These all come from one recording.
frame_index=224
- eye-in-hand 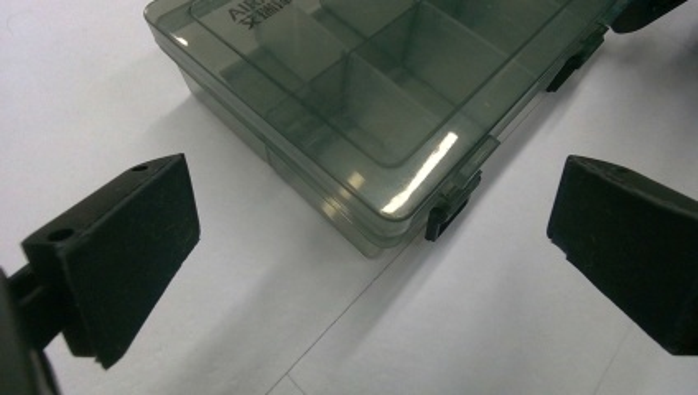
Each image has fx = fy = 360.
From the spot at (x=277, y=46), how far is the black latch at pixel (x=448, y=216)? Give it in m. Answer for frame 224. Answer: 0.097 m.
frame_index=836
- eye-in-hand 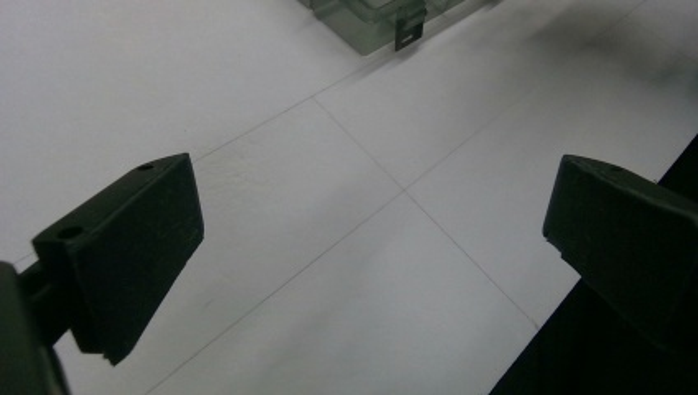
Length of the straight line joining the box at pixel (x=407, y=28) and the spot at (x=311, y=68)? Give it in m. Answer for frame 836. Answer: 0.075 m.
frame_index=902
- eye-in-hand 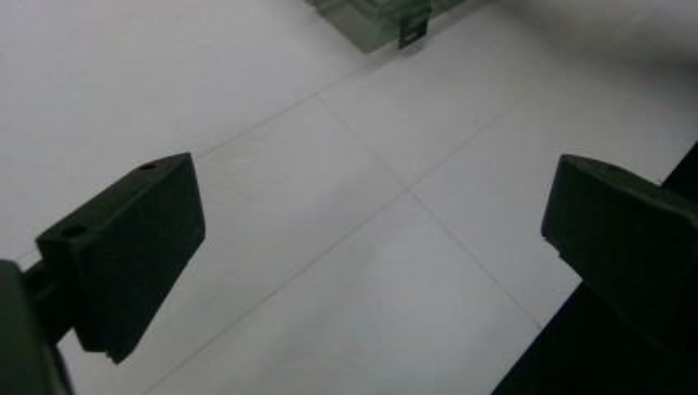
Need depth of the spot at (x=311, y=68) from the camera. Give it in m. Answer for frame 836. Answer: 0.261 m.
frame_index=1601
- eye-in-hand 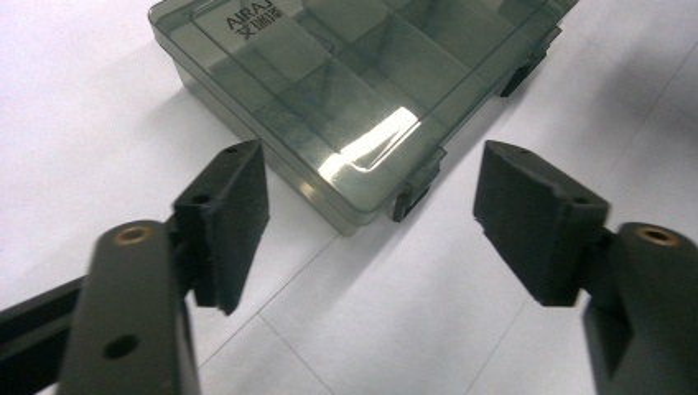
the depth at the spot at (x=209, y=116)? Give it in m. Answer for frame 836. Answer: 0.232 m.
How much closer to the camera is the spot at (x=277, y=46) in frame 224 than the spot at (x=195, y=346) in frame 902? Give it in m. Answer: 0.024 m.
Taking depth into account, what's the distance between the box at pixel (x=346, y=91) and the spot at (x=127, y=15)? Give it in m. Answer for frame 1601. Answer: 0.150 m.
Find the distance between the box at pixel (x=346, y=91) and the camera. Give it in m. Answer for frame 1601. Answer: 0.165 m.
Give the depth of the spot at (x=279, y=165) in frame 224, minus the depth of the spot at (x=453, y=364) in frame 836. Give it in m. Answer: -0.026 m.
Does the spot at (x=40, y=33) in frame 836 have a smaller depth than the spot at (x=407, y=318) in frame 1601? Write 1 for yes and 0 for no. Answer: 0
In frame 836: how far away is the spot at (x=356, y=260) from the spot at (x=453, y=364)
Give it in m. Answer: 0.072 m.
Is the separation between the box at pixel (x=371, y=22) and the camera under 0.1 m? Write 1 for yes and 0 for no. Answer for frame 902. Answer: 0
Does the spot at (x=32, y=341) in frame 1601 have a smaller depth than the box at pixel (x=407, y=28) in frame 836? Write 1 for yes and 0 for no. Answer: 1
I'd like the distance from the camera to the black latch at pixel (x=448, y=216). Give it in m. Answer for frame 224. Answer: 0.139 m.
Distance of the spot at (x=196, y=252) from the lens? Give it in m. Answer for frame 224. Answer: 0.150 m.
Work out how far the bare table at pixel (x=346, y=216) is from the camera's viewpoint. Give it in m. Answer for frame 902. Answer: 0.210 m.
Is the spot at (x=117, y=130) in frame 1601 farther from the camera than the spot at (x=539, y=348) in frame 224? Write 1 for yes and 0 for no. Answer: 1
